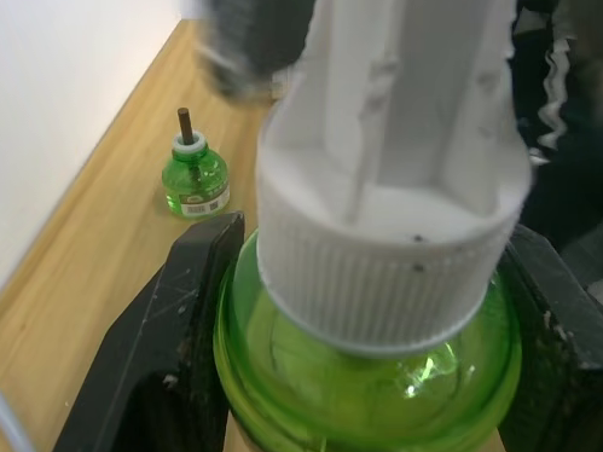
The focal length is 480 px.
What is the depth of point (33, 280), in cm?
28.3
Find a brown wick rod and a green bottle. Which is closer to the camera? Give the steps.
Brown wick rod: at (184, 119), depth ≈ 29.9 cm
Green bottle: at (319, 409), depth ≈ 6.0 cm
Comparison: 6.0 < 29.9
Closer: green bottle
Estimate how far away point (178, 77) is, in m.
0.475
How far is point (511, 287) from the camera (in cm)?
7.0
